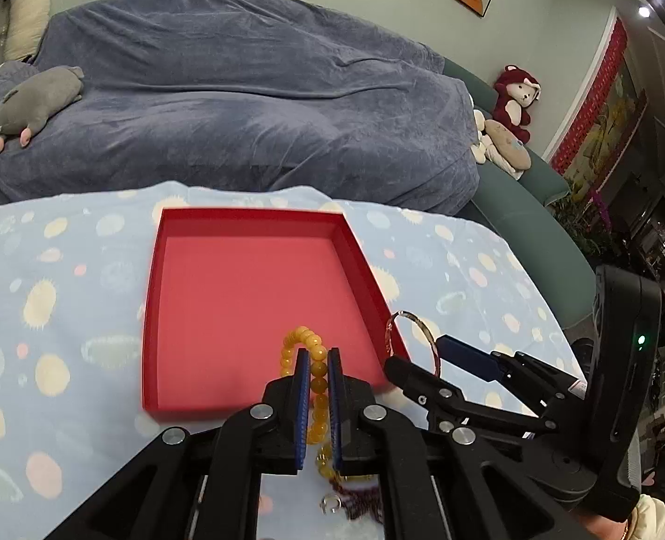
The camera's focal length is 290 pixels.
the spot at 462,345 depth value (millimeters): 188
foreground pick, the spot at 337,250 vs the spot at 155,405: spot at 155,405
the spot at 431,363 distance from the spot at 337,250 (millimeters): 199
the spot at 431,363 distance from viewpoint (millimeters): 331
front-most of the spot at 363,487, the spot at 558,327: spot at 363,487
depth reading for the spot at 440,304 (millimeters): 411
